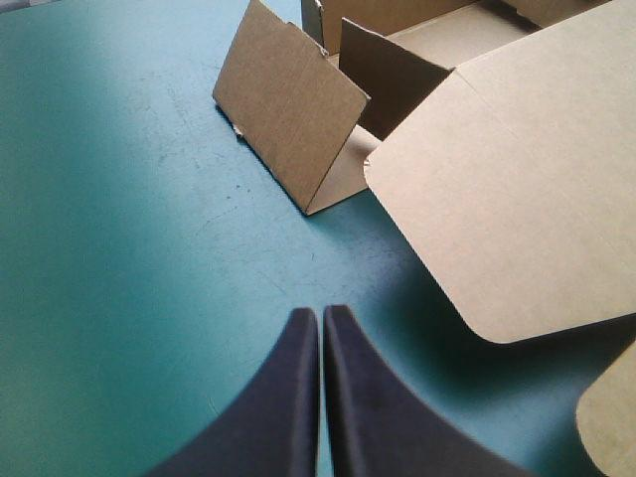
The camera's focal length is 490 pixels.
What's the z-distance of the surface at (306, 239) from the camera? 35.8 centimetres
how about the surface at (390, 397), is it farther than 20 centimetres from the camera
Reply YES or NO. NO
How far does the camera sit from the surface at (335, 194)? 38.6 centimetres
